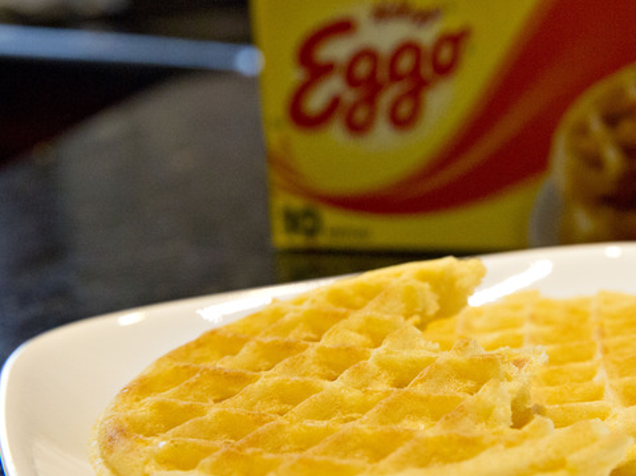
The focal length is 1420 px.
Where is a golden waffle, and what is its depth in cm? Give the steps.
Location: (343, 426)
Edges: (92, 442), (626, 438)
Apparent span = √((626 - 92)² + (442 - 438)²) = 534 px
Actual span ≈ 10.4 cm
Depth = focal length · actual span / apparent span = 1420 · 10.4 / 534 = 27.7 cm
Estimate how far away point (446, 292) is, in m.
0.354
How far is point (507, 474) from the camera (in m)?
0.257
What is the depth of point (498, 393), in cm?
28.0
